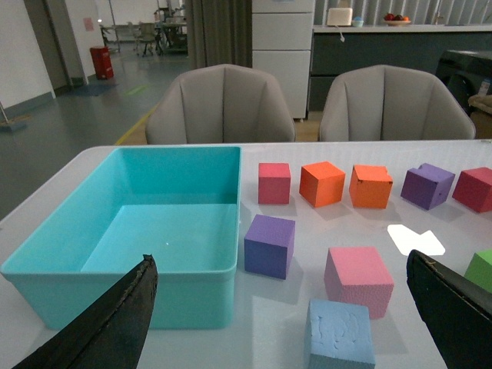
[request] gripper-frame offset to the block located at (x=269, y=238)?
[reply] 2.2 centimeters to the right / 18.7 centimeters down / 23.8 centimeters forward.
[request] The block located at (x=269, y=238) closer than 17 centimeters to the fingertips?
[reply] No.
